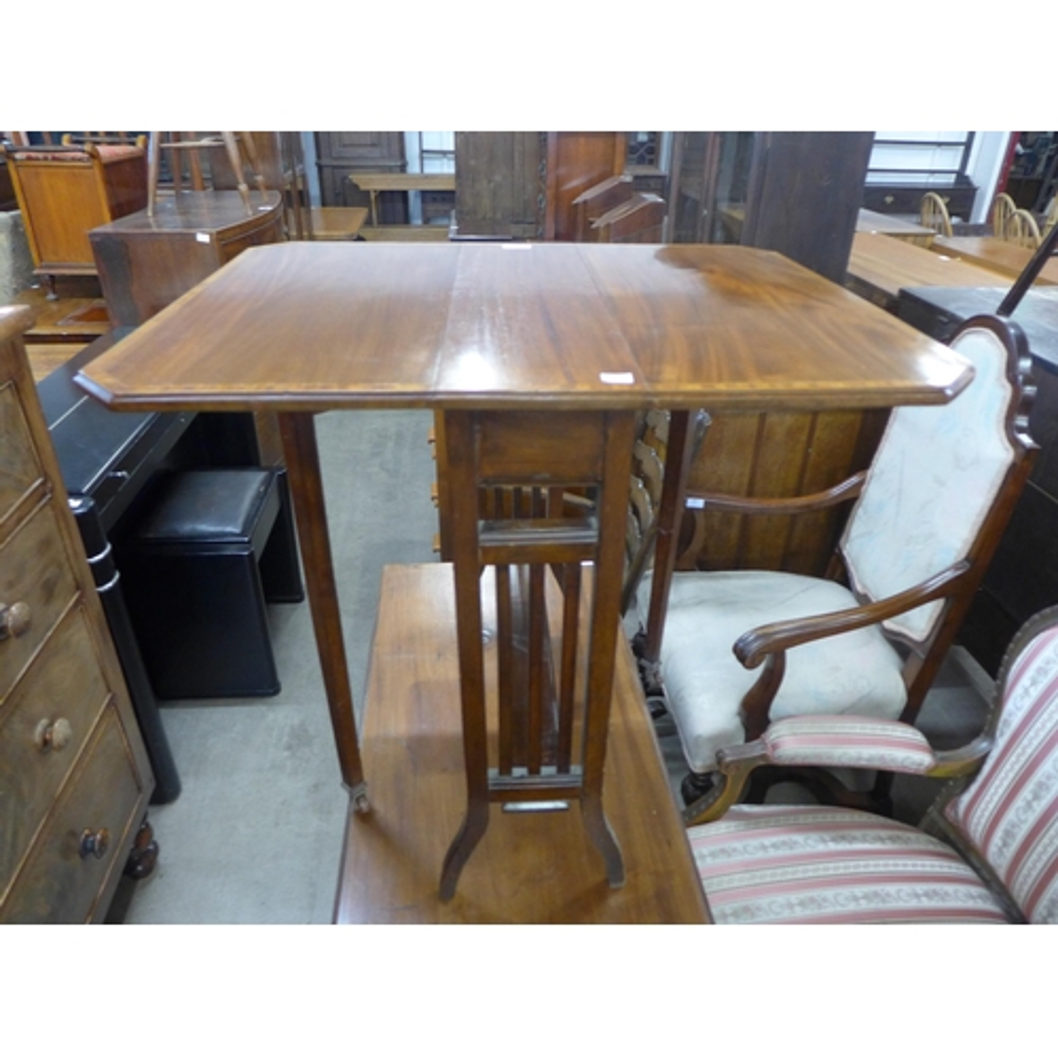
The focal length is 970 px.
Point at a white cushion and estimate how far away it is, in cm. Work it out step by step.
Location: (932, 485)
Edge pixels: (887, 627), (997, 339)
Size in the image = sqrt((997 - 887)**2 + (627 - 339)**2) = 308 px
Physical size ~ 50.0 cm
Distance from the camera = focal length * physical size / size in the image = 970 * 50.0 / 308 = 157.5 cm
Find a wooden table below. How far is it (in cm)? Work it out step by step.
Location: (513, 841)
Edge pixels: (369, 697), (703, 921)
Size in the image = sqrt((703 - 369)**2 + (921 - 697)**2) = 402 px
Physical size ~ 54.2 cm
Distance from the camera = focal length * physical size / size in the image = 970 * 54.2 / 402 = 130.8 cm
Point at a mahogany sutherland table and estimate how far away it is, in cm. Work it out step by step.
Location: (517, 434)
Edge pixels: (92, 390), (968, 377)
Size in the image = sqrt((968 - 92)**2 + (390 - 377)**2) = 876 px
Physical size ~ 85.5 cm
Distance from the camera = focal length * physical size / size in the image = 970 * 85.5 / 876 = 94.7 cm
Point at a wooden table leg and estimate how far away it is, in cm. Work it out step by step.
Location: (538, 559)
Edge pixels: (449, 898), (542, 415)
Size in the image = sqrt((542 - 449)**2 + (898 - 415)**2) = 492 px
Physical size ~ 49.3 cm
Distance from the camera = focal length * physical size / size in the image = 970 * 49.3 / 492 = 97.2 cm
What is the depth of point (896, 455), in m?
1.682
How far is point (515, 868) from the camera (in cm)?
125.6
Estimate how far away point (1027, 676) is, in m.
1.263
